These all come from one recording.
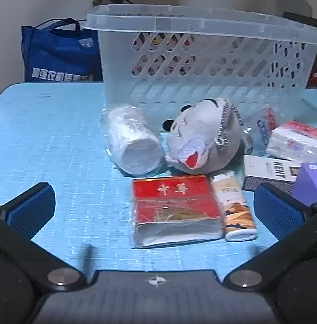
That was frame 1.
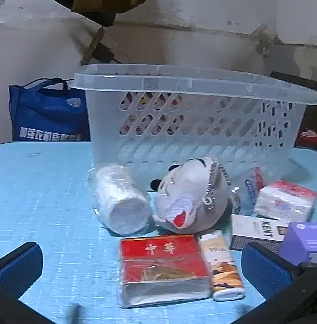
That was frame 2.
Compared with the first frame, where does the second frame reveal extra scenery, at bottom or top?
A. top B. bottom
A. top
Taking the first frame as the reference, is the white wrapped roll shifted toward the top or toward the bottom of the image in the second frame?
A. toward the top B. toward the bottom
B. toward the bottom
